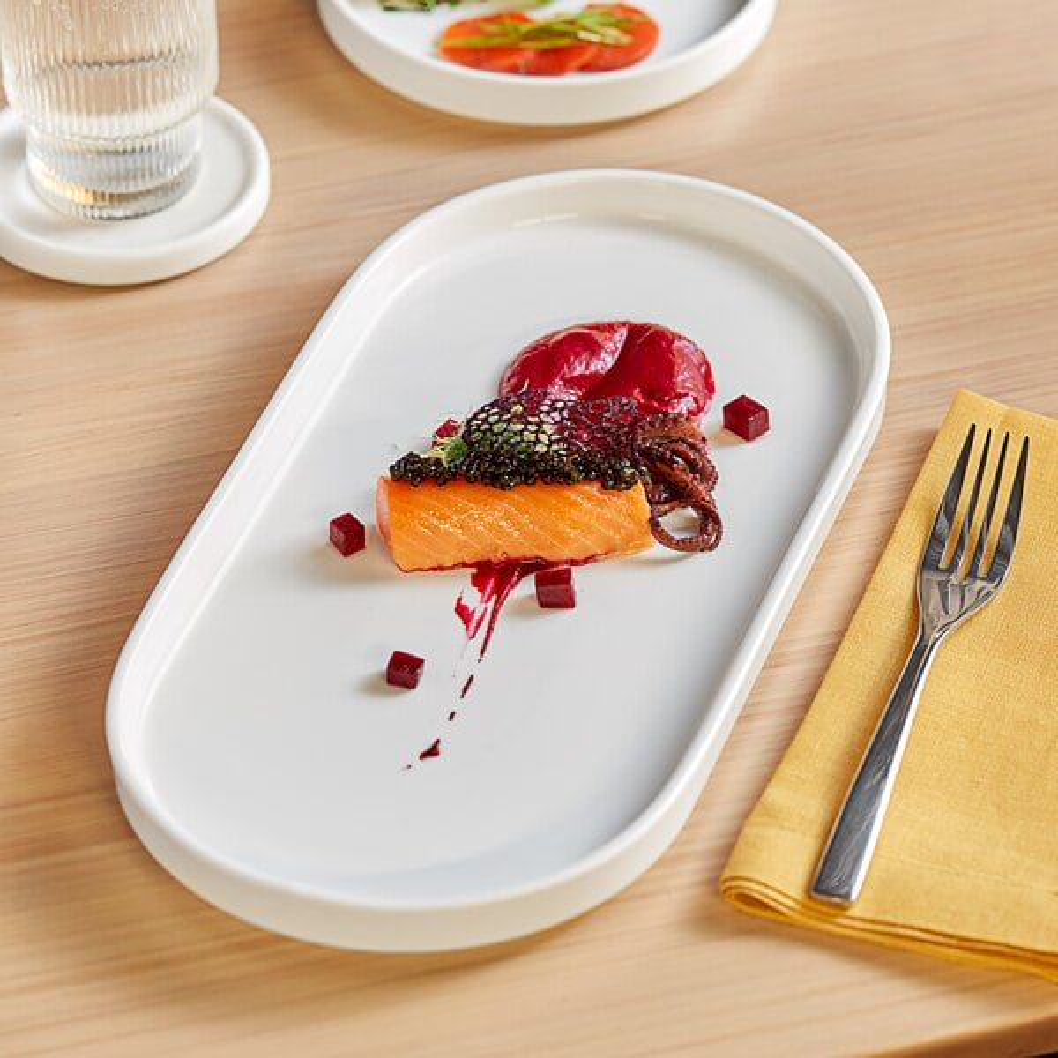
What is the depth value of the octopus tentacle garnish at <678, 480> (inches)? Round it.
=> 32in.
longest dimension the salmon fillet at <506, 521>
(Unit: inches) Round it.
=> 3in.
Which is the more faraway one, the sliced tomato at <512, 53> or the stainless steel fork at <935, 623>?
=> The sliced tomato.
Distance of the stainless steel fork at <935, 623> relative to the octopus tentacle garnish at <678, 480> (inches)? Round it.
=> 3in.
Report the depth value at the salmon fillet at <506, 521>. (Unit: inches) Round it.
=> 31in.
